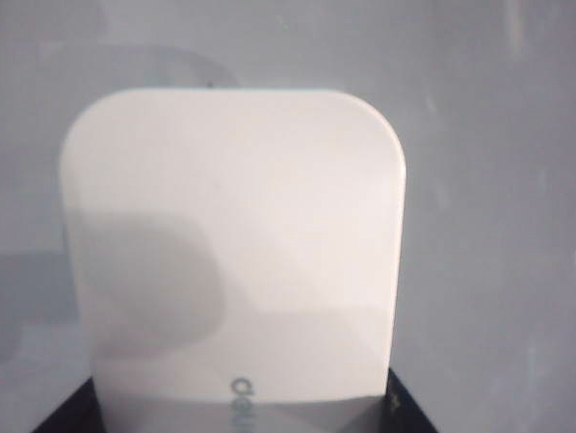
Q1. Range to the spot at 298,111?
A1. Estimated at 7.5 cm.

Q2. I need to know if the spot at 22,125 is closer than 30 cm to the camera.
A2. yes

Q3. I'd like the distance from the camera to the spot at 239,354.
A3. Depth: 8.6 cm.

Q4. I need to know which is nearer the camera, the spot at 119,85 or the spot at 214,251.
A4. Going with the spot at 214,251.

